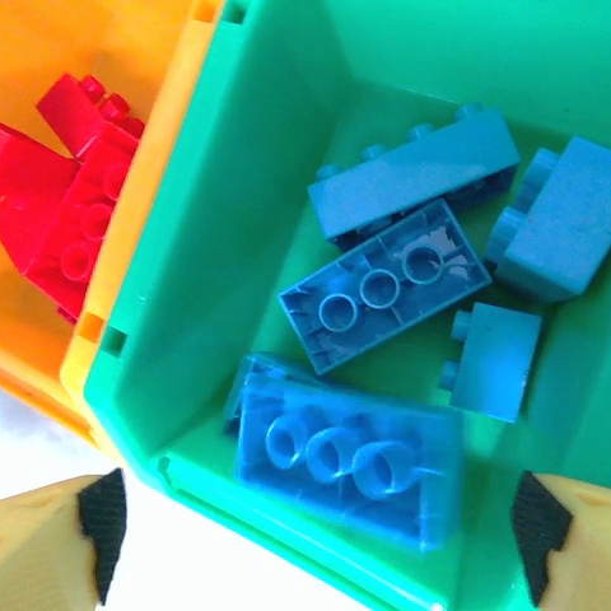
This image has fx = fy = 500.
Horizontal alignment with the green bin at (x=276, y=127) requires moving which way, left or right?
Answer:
Left.
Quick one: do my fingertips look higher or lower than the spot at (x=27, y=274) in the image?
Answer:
Lower.
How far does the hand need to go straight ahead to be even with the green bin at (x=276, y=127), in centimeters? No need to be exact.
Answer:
10 centimetres.
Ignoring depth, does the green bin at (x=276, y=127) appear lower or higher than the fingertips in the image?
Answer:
Higher.
